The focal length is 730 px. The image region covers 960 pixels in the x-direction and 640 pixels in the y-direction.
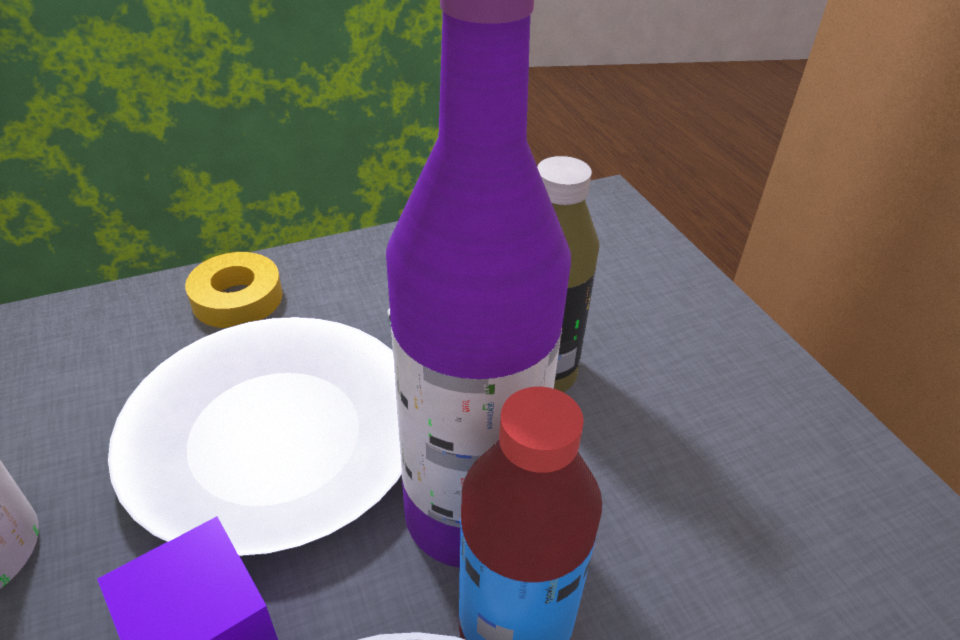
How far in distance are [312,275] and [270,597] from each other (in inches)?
10.60

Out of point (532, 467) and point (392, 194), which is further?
point (392, 194)

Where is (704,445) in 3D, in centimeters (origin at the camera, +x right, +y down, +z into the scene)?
(14.3, 8.0, 46.4)

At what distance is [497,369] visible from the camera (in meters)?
0.29

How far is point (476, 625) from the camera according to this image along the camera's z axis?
33.1 cm

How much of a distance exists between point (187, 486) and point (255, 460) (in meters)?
0.04

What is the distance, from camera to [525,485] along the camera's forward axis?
26.8 centimetres

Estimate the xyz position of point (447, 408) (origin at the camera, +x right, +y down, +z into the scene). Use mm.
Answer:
(-14, 38, 311)

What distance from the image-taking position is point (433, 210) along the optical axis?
0.872ft

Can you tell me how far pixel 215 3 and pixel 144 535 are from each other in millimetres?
578

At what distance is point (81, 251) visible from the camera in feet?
2.86

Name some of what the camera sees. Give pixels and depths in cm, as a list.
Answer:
- plate (261,434): 45.5 cm
- bottle (528,523): 27.2 cm

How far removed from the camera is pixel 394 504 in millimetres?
425

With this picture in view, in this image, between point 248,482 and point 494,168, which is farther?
point 248,482

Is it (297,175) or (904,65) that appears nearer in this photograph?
(297,175)

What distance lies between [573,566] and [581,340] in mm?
205

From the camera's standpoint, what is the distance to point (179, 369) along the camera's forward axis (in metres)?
0.48

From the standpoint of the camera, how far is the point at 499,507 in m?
0.28
